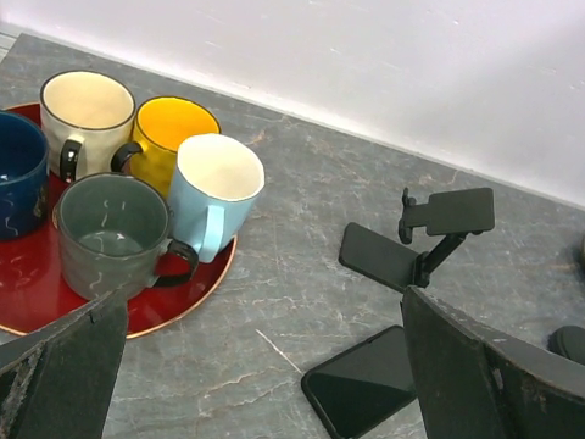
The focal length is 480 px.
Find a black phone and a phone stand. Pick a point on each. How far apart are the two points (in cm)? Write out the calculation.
Black phone: at (358, 387), depth ≈ 47.0 cm
Phone stand: at (453, 215), depth ≈ 51.3 cm
Difference across the image ≈ 20.4 cm
Depth difference = 51.3 − 47.0 = 4.3 cm
Distance = √(difference across the image² + depth difference²) = √(20.4² + 4.3²) = 20.8 cm
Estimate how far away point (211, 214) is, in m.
0.412
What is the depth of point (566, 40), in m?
0.655
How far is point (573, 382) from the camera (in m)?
0.078
